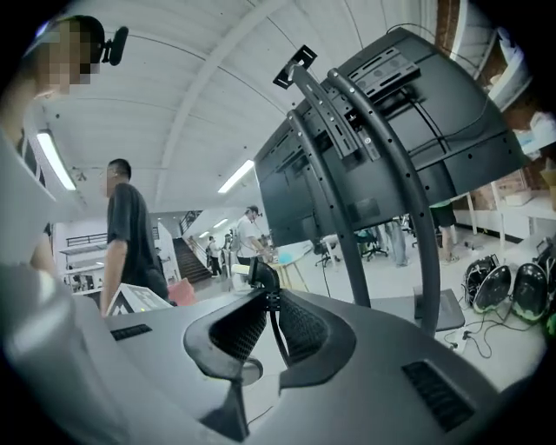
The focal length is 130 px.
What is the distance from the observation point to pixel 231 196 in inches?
160.06

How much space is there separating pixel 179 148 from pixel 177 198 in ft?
5.853

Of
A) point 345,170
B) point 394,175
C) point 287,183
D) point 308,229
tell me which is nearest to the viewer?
point 394,175

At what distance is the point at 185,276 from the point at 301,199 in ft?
19.050

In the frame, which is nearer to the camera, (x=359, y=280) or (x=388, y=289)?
(x=359, y=280)

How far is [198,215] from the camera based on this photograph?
4872 mm

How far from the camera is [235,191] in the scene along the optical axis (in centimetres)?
366.8

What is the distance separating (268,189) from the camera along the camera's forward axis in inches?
31.62

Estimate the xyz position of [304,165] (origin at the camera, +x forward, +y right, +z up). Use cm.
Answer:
(54.1, 12.3, 25.3)

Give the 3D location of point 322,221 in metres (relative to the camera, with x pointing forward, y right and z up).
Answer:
(0.500, 0.182, 0.009)

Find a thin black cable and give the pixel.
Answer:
(276,335)

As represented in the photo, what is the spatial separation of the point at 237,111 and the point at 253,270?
2214mm

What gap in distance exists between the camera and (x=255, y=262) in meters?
0.108

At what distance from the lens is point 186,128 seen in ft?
4.653

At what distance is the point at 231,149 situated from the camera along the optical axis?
2.227m

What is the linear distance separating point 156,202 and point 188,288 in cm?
245.9

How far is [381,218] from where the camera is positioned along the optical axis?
12.89 inches
